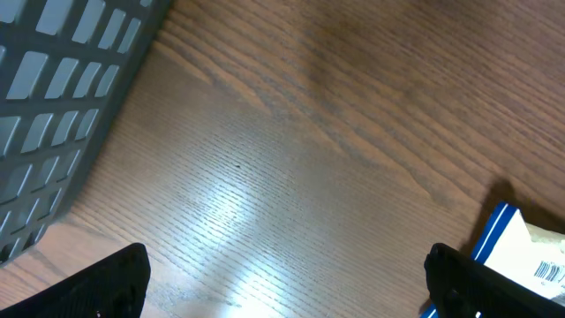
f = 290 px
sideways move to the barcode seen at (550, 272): 23.1 centimeters to the right
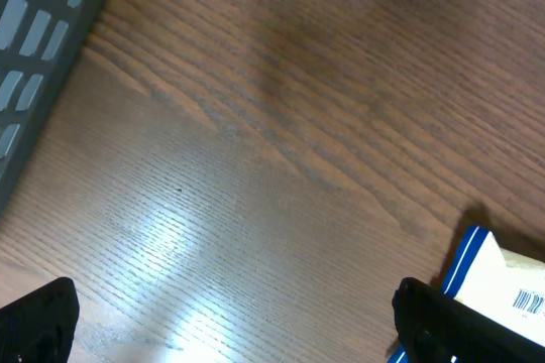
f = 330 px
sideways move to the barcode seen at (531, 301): 23.9 centimeters to the right
